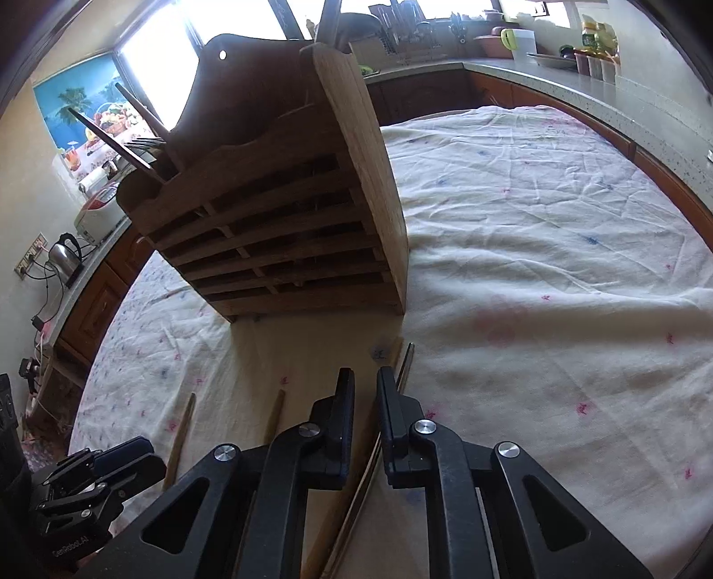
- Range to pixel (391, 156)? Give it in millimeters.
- Maybe 291 mm.
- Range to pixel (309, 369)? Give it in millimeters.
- Maybe 149 mm.
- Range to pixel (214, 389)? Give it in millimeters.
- Maybe 161 mm.
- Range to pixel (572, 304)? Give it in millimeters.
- Maybe 115 mm.
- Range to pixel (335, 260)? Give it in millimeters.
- Maybe 130 mm.
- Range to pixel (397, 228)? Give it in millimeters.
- Maybe 151 mm.
